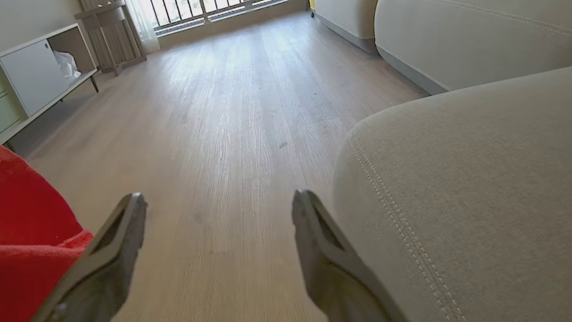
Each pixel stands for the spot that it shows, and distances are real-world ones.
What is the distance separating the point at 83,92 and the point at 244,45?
127.8 cm

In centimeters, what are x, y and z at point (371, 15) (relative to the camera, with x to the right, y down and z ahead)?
(36.7, -63.5, 165.8)

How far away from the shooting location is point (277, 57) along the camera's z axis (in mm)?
2198

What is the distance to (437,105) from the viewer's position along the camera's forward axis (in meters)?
0.488

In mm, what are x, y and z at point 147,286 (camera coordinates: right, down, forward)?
(-311, 286, 799)

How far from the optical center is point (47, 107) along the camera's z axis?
1793mm

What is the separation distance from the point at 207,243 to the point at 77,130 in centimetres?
139.8

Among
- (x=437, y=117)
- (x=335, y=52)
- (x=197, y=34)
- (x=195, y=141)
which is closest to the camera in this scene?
(x=437, y=117)

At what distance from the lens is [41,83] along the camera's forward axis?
69.99 inches

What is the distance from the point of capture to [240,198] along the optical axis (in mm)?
1033

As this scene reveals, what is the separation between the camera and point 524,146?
0.368 metres

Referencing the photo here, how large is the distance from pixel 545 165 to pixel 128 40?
3.279 metres

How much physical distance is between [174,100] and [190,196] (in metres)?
0.994

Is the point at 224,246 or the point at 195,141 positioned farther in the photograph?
the point at 195,141

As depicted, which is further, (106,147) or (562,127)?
(106,147)

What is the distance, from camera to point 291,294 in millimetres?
737

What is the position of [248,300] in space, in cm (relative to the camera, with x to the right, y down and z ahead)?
(-7.5, 27.5, 73.6)

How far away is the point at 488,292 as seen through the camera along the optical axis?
269mm

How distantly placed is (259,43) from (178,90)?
799mm

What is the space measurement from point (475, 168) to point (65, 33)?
2.633 meters

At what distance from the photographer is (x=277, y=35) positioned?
2661 millimetres

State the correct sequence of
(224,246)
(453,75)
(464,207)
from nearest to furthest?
(464,207), (224,246), (453,75)

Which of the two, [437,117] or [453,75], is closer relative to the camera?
[437,117]
